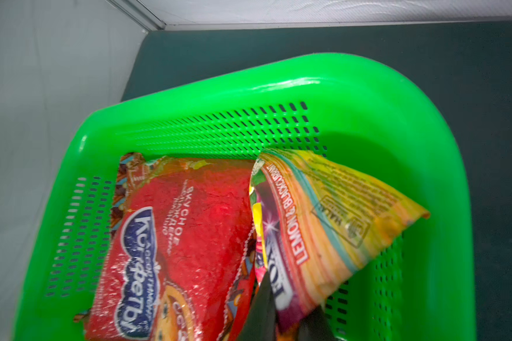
For the fingertips to be even with the basket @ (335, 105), the arm must advance 0.050m.
To line the gripper up with the basket in its own frame, it must move 0.071m up.
Relative to the end effector, the basket falls on the right.
